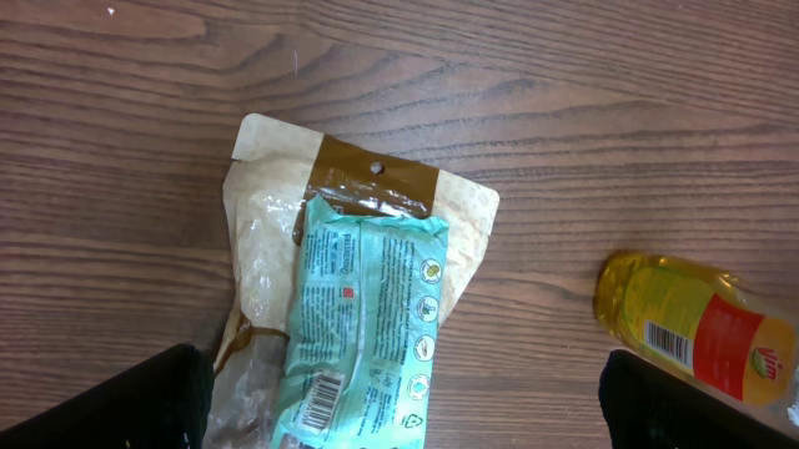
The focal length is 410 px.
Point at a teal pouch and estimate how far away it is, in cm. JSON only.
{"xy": [370, 268], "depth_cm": 20.0}
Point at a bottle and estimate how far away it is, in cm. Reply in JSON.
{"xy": [676, 307], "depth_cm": 21.5}
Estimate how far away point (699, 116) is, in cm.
26.7
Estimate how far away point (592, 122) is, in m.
0.255
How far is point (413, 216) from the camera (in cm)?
22.5
